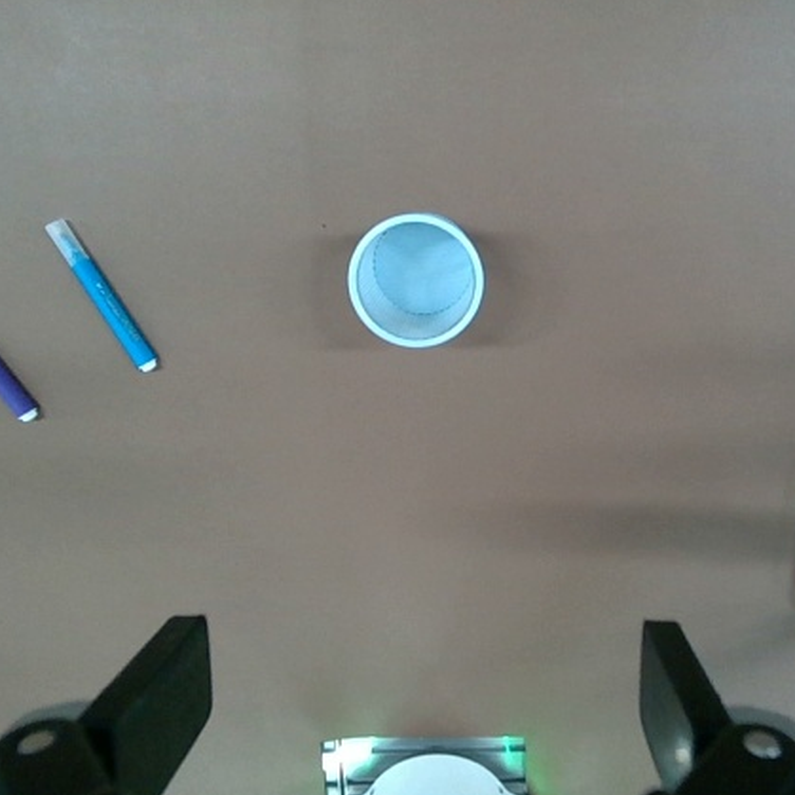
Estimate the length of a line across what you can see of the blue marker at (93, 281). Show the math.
Actual size ~ 13.4 cm
Opposite edges: (54, 222), (152, 369)
Size in the image = sqrt((152 - 54)**2 + (369 - 222)**2) = 177 px
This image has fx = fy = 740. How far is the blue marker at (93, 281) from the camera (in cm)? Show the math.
Distance from the camera = focal length * actual size / size in the image = 740 * 13.4 / 177 = 56.0 cm
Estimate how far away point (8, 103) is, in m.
0.543
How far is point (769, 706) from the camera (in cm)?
70.4
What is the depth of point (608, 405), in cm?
61.8
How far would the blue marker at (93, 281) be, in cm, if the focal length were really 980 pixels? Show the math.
Distance from the camera = focal length * actual size / size in the image = 980 * 13.4 / 177 = 74.2 cm
